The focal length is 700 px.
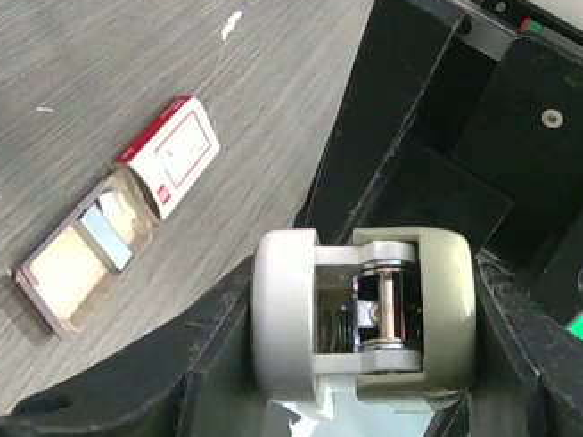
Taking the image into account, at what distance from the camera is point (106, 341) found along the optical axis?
1.194 ft

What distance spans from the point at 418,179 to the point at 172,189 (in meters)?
0.22

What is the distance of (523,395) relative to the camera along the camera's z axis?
0.08 meters

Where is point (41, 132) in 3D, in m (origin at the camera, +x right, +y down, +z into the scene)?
(-0.114, -0.040, 0.336)

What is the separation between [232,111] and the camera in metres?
0.47

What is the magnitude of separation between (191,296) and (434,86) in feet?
0.88

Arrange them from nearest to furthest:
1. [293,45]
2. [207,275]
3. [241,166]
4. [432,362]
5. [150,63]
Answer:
[432,362] < [150,63] < [207,275] < [241,166] < [293,45]

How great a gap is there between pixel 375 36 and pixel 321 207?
0.05 metres

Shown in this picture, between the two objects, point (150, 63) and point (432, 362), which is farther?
point (150, 63)

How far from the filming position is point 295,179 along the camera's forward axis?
21.00 inches

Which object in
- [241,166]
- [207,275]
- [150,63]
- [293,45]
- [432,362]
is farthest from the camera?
[293,45]

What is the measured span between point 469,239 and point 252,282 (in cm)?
9.2

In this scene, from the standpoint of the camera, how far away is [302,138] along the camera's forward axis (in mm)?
543

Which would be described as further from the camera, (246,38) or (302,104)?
(302,104)

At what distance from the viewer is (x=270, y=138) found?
50.6 centimetres

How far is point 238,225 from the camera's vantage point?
0.47 metres

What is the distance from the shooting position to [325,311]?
12.0 cm

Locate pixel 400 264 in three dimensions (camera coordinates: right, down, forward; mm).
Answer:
(18, 8, 116)

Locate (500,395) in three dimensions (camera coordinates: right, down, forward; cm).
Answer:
(2.8, 2.3, 9.1)

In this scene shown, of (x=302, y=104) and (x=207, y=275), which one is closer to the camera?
(x=207, y=275)

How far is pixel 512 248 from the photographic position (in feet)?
0.62

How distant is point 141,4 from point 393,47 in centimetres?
25.7

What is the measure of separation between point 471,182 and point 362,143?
32 millimetres
